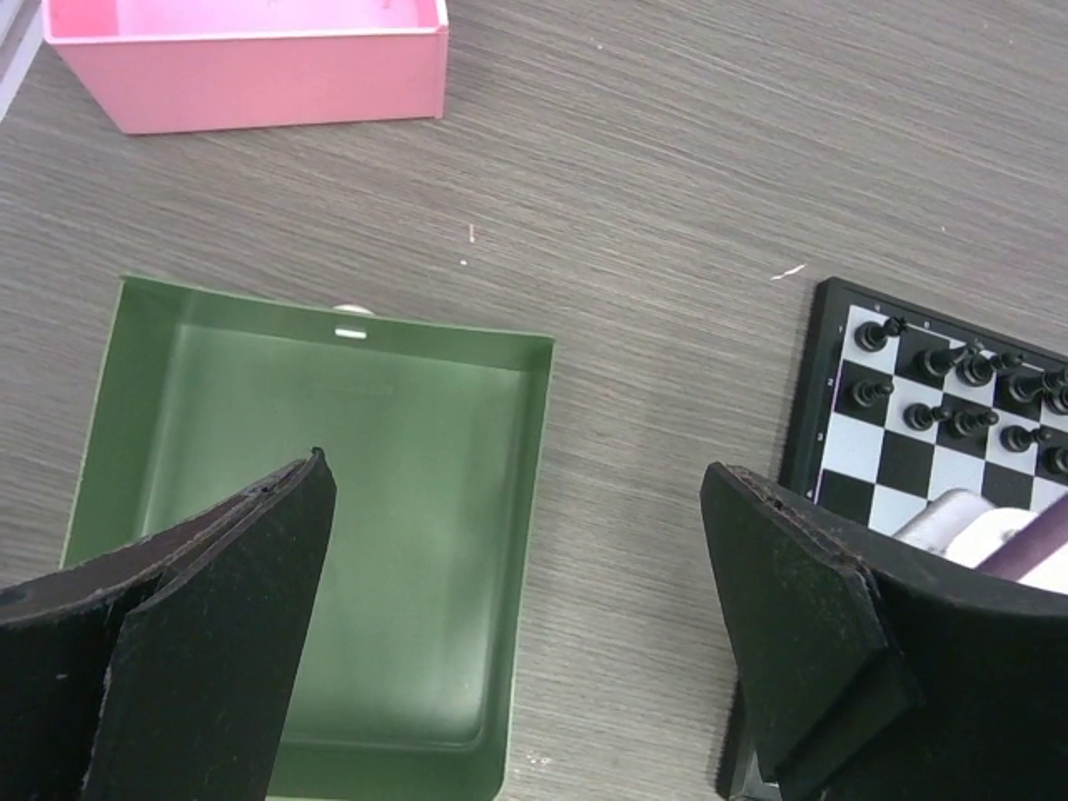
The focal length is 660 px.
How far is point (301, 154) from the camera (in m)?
0.351
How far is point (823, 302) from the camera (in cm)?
37.1
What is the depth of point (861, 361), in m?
0.363
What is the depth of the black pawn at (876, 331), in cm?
35.1
